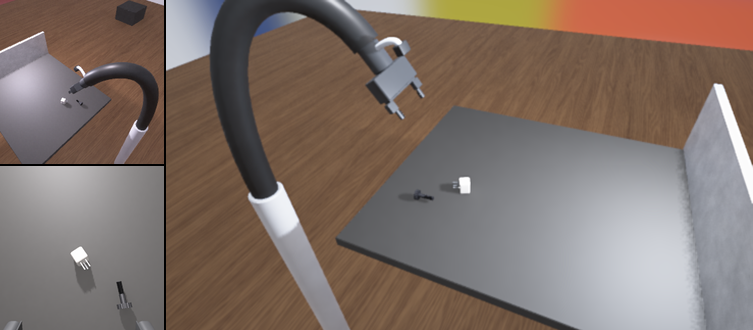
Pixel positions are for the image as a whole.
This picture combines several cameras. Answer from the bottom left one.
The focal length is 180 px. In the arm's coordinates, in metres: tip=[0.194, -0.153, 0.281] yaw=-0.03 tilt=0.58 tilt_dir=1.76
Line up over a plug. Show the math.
Plug: pixel (80, 257)
Spot straight below the gripper: (95, 317)
Error right in the image: about -0.025 m
Error up in the image: about 0.117 m
Image right, in the arm's axes = (cos(yaw), sin(yaw)) = (cos(-0.03), sin(-0.03)) = (1.000, -0.030)
Image up, in the arm's axes = (-sin(yaw), cos(yaw)) = (0.030, 1.000)
Move = error right * image right + error up * image up = -0.025 * (1.000, -0.030) + 0.117 * (0.030, 1.000) = (-0.021, 0.118) m
New position = tip + move = (0.194, -0.153) + (-0.021, 0.118) = (0.173, -0.035) m
Length of the move = sqrt((-0.021)^2 + 0.118^2) = 0.120 m
Lined up already (within 0.02 m)? 0.120 >= 0.02, so no
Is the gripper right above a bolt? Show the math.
Bolt: pixel (122, 297)
Spot straight below the gripper: (95, 317)
Error right in the image: about 0.056 m
Error up in the image: about 0.037 m
Image right, in the arm's axes = (cos(yaw), sin(yaw)) = (cos(-0.03), sin(-0.03)) = (1.000, -0.030)
Image up, in the arm's axes = (-sin(yaw), cos(yaw)) = (0.030, 1.000)
Move = error right * image right + error up * image up = 0.056 * (1.000, -0.030) + 0.037 * (0.030, 1.000) = (0.057, 0.035) m
New position = tip + move = (0.194, -0.153) + (0.057, 0.035) = (0.251, -0.118) m
Length of the move = sqrt(0.057^2 + 0.035^2) = 0.067 m
Lined up (within 0.02 m)? 0.067 >= 0.02, so no
